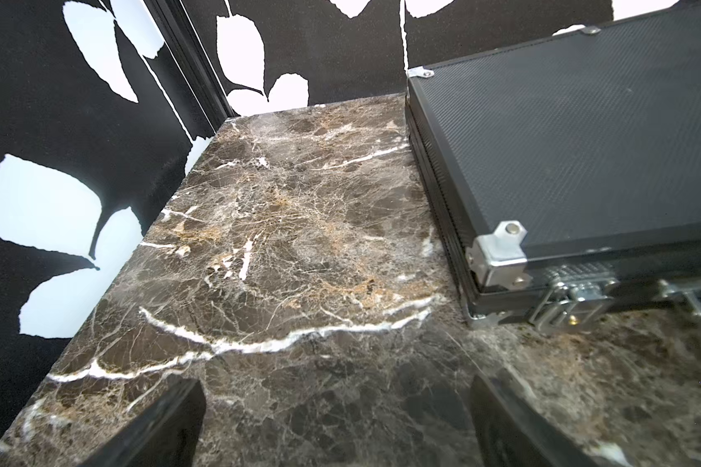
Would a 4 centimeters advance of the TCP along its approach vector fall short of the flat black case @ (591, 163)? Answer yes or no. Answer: Yes
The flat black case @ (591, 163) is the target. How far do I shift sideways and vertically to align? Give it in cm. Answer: right 13.1 / up 5.3
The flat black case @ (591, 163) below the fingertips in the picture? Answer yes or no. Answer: No
